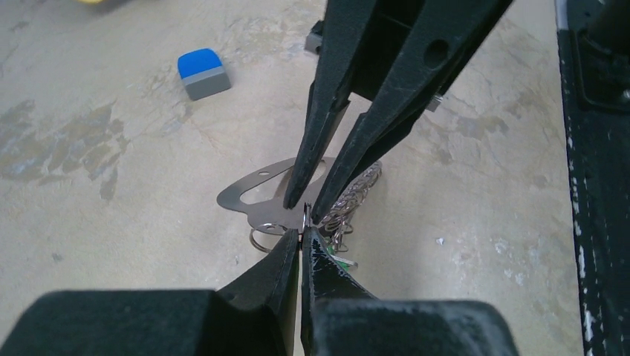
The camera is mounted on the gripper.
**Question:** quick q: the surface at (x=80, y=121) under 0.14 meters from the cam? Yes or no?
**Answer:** no

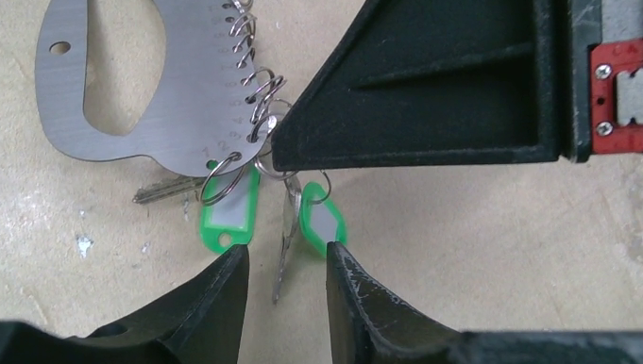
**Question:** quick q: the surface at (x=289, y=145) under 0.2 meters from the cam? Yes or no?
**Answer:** yes

